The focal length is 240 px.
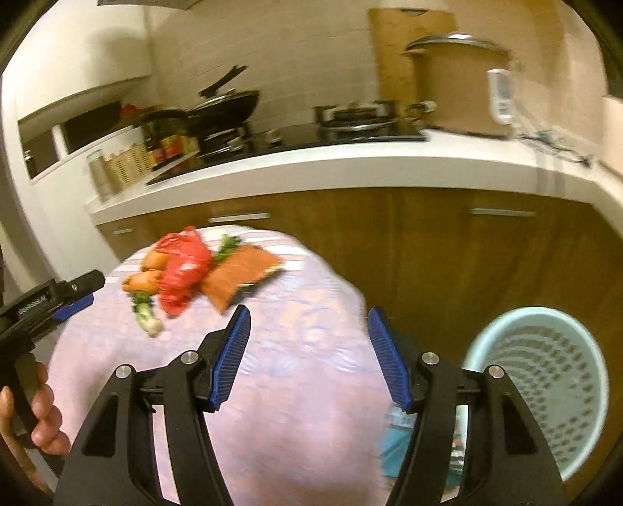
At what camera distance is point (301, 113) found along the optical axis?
0.81 metres

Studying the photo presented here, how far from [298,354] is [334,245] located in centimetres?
26.2

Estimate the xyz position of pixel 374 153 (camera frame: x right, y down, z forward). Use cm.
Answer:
(9.5, -14.9, 32.8)

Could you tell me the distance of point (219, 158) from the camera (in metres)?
0.48

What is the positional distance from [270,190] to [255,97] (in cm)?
41.2

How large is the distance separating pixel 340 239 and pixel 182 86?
3.372 ft

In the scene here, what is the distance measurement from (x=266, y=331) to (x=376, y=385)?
12.8 cm

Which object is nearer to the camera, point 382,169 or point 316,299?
point 316,299

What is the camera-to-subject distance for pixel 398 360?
0.249 ft

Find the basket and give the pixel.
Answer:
[545, 389]

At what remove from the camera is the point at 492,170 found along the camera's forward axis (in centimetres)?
26.8

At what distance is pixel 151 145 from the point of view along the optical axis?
768 millimetres

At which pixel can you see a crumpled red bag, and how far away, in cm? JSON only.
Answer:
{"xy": [183, 269], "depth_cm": 28.2}

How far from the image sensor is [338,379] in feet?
0.64

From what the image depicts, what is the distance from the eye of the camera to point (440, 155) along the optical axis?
0.29 metres

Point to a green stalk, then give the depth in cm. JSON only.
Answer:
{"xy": [146, 311], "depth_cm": 26.8}

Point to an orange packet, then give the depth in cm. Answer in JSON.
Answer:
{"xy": [238, 274], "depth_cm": 28.2}

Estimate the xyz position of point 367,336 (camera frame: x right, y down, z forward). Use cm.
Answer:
(6.0, 8.9, 23.9)

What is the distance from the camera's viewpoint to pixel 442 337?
1.789 ft

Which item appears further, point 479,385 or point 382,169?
point 382,169

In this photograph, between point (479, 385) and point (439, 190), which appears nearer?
point (479, 385)
